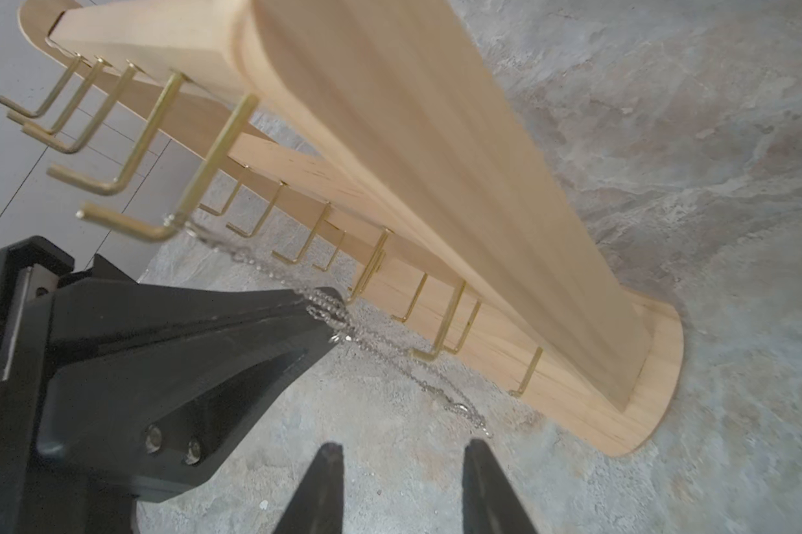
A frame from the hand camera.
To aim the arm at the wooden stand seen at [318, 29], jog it 0 inches left and 3 inches up.
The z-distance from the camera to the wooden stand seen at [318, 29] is 2 inches.
